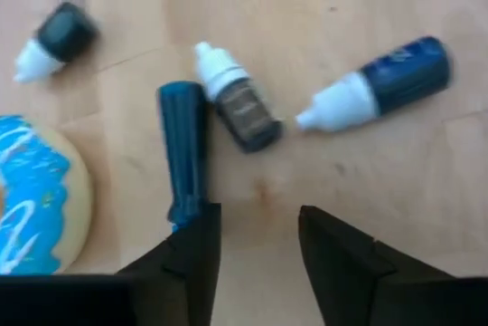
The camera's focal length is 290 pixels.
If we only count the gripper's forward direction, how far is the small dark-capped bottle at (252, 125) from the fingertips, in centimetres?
1.8 centimetres.
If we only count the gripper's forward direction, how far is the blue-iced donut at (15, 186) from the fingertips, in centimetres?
1.6 centimetres.
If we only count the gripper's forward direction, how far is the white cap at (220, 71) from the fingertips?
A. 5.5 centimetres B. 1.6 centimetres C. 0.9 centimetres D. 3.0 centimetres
D
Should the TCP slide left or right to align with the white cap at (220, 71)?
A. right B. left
B
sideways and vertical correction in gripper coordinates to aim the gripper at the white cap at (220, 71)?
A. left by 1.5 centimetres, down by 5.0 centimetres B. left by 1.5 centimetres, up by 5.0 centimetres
B
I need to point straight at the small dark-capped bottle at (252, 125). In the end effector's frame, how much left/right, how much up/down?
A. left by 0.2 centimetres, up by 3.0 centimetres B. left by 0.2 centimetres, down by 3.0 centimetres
A
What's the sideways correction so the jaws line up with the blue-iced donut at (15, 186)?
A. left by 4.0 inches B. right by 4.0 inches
A
